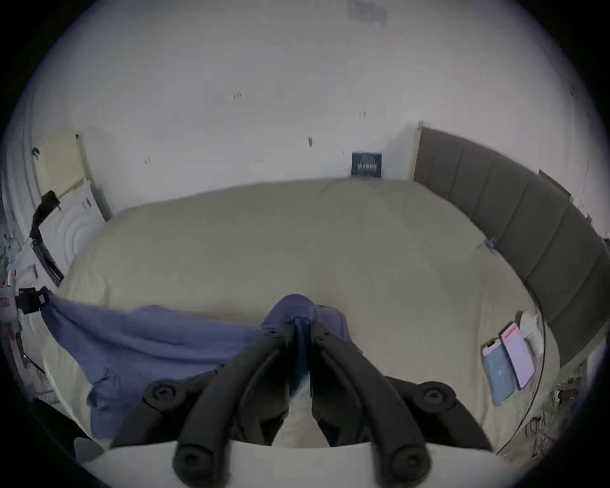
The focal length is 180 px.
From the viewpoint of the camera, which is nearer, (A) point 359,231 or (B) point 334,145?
(A) point 359,231

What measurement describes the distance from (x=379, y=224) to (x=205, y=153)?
2.990 feet

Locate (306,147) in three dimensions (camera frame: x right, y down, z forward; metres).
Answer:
(0.005, -0.494, 0.835)

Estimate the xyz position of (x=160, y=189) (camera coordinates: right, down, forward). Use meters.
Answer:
(-0.903, -0.343, 0.854)

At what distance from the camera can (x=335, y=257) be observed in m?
0.461

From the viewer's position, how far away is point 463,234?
48.3 cm

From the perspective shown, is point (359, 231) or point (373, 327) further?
point (359, 231)

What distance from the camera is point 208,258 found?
472 mm

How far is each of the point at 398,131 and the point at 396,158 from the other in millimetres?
161

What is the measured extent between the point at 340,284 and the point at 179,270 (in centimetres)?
43.9

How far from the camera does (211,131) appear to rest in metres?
0.724

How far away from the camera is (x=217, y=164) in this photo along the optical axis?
0.834 meters

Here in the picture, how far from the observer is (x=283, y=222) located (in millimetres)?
612

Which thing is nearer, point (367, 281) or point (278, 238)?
point (367, 281)

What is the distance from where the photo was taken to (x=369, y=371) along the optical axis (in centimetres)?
5.6

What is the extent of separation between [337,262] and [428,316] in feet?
0.830

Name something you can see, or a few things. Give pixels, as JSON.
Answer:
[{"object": "padded headboard", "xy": [527, 224]}]

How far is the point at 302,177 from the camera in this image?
93.0 centimetres
